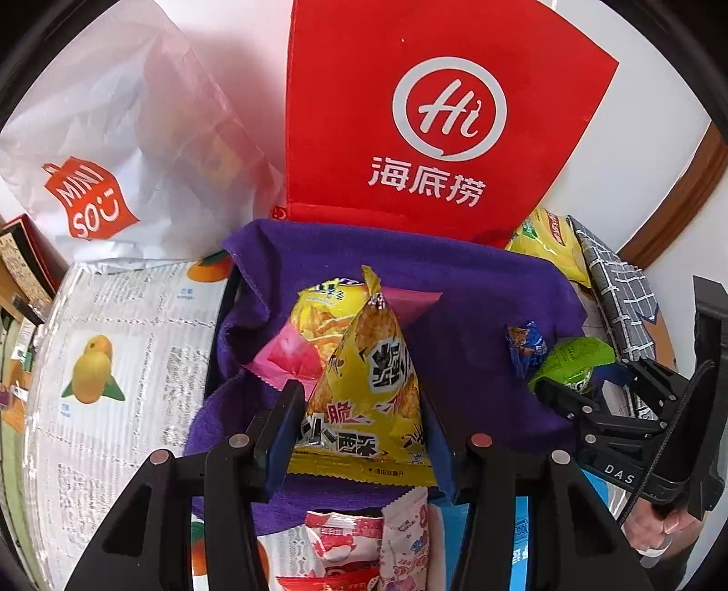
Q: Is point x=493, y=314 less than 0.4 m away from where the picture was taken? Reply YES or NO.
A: YES.
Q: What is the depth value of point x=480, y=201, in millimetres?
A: Its depth is about 211 mm.
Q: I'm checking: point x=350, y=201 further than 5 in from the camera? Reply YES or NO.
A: YES.
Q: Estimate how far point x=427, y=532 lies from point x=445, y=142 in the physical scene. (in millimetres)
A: It's about 247 mm.
